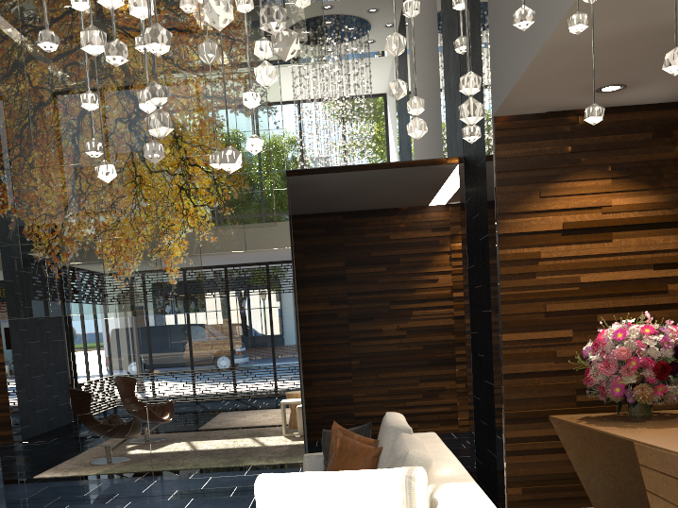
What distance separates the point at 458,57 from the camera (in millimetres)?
7423

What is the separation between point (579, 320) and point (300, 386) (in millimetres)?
2560

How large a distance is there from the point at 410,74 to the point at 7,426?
4724 mm

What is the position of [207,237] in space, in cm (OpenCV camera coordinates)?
(-116, -13, 732)

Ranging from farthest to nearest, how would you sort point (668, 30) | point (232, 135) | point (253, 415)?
point (253, 415), point (232, 135), point (668, 30)

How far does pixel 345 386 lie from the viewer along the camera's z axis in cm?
1009

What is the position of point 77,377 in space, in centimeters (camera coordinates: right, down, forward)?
(-236, 109, 723)

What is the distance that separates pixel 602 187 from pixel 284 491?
373 centimetres

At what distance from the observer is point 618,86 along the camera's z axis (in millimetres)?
5518

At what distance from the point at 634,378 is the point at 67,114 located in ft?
14.8

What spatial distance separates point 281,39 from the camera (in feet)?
3.95

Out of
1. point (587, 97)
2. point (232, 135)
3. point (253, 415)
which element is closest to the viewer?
point (587, 97)

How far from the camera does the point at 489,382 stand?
250 inches

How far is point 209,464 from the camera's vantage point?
7.15 m

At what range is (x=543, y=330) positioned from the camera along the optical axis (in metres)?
5.86

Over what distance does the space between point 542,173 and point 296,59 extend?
8.36 feet

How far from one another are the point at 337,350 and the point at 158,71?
4.64 m

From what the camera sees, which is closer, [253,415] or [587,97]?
[587,97]

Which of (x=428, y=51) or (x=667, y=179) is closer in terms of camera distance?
(x=667, y=179)

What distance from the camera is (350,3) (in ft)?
24.5

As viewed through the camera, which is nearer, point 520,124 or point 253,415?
point 520,124

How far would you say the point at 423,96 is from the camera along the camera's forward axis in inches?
291

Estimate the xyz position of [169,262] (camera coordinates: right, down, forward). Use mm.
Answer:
(-1498, 75, 7305)
